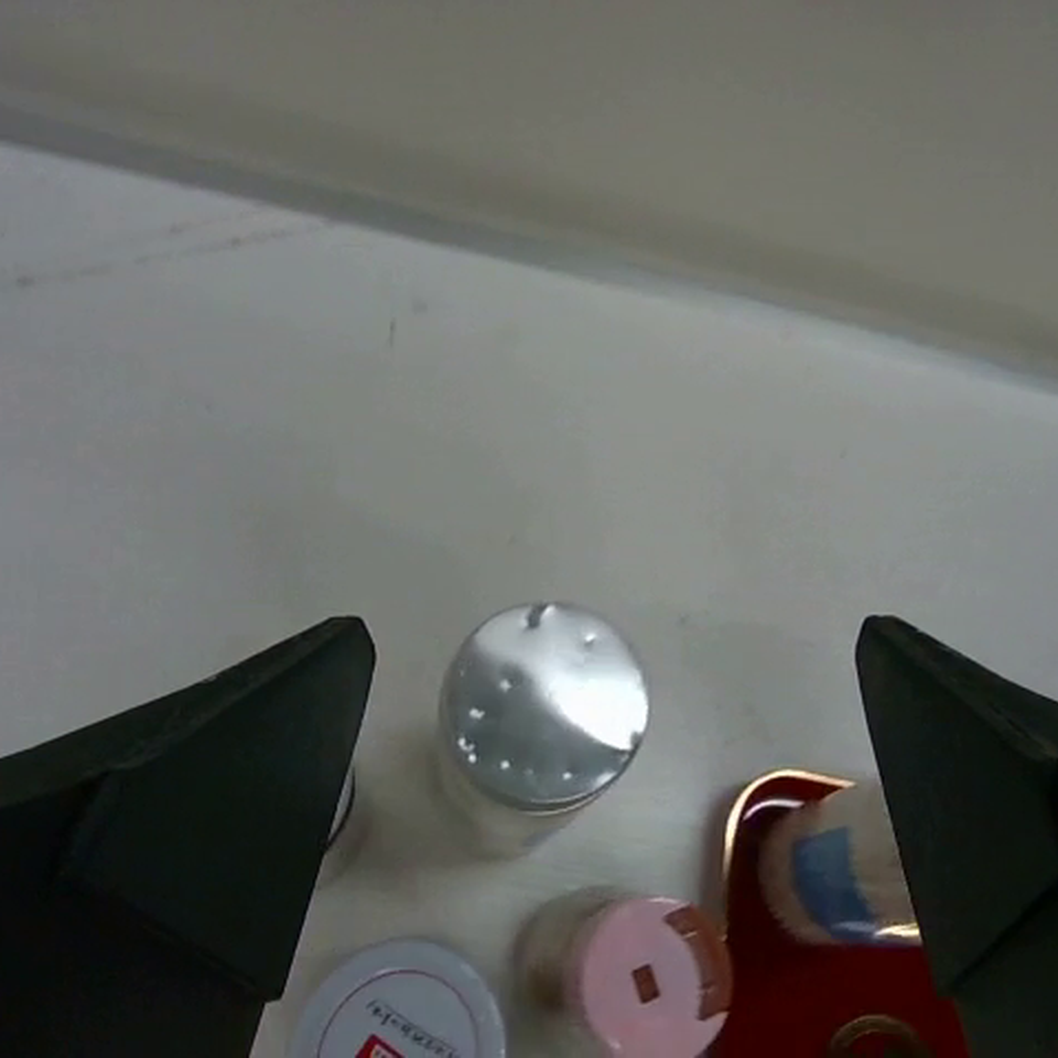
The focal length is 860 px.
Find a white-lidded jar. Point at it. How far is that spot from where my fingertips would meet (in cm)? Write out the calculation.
Where the fingertips would meet: pixel (610, 637), depth ≈ 14.9 cm
White-lidded jar: pixel (402, 1003), depth ≈ 24.0 cm
Forward = object depth − fingertip depth = 24.0 − 14.9 = 9.1 cm
Right of the fingertips ≈ -6.2 cm
Down from the fingertips ≈ 11.4 cm
Straight-line distance = √(forward² + right² + down²) = √(9.1² + (-6.2)² + 11.4²) = 15.8 cm
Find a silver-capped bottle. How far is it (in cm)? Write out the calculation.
Position in the image: (541, 702)
Edge pixels: (465, 642), (596, 799)
Span in the image = √((596 − 465)² + (799 − 642)²) = 204 px
Actual span ≈ 5.5 cm
Distance from the camera = focal length × actual span ÷ span in the image = 860 × 5.5 ÷ 204 = 23.2 cm
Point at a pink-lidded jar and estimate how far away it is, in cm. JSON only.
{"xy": [644, 970], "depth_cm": 24.8}
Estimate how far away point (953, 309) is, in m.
0.53
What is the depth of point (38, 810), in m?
0.07
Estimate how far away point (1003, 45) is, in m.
0.38
